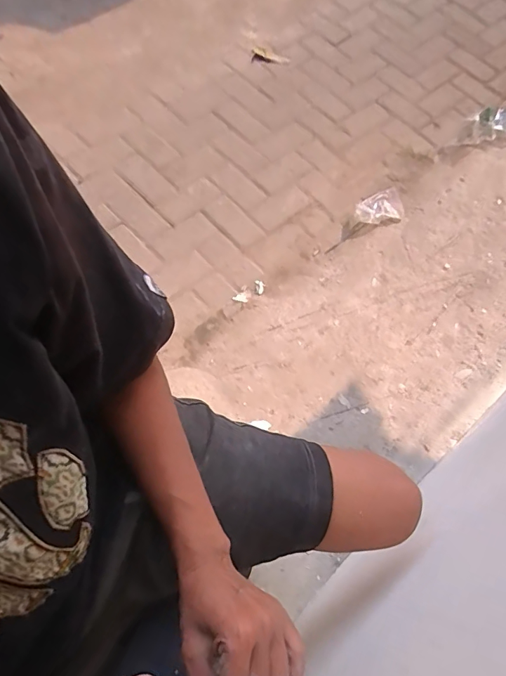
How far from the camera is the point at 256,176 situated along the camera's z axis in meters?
1.556

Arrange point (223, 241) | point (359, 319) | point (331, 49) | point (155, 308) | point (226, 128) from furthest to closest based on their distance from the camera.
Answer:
1. point (331, 49)
2. point (226, 128)
3. point (223, 241)
4. point (359, 319)
5. point (155, 308)

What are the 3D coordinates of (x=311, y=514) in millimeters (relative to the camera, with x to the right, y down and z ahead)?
(60, 182, 410)

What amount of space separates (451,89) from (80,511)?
2066 mm

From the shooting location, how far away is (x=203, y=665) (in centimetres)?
28.9

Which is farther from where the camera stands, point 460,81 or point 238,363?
point 460,81

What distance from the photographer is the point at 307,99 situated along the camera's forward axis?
1.725 m

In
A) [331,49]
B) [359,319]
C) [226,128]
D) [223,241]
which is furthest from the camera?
[331,49]

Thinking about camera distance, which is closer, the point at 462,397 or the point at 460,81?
the point at 462,397

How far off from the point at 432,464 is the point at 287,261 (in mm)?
742

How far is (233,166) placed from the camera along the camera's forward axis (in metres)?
1.532

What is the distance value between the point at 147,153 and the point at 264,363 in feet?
2.805

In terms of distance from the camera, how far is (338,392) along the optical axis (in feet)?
3.545

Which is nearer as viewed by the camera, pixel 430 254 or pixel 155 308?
pixel 155 308

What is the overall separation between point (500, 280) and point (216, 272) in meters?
0.851

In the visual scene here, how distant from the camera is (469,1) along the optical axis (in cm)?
205.4

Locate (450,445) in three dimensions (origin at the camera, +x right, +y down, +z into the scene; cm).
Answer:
(49.2, 27.0, 98.8)

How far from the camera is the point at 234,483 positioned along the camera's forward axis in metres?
0.405

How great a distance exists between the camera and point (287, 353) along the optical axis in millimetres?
1162

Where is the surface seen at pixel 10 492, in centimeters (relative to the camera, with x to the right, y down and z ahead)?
(-13.4, 8.9, 24.3)

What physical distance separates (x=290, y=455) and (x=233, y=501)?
8.0 centimetres

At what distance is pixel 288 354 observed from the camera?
116.0 centimetres

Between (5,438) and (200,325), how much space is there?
0.998 metres
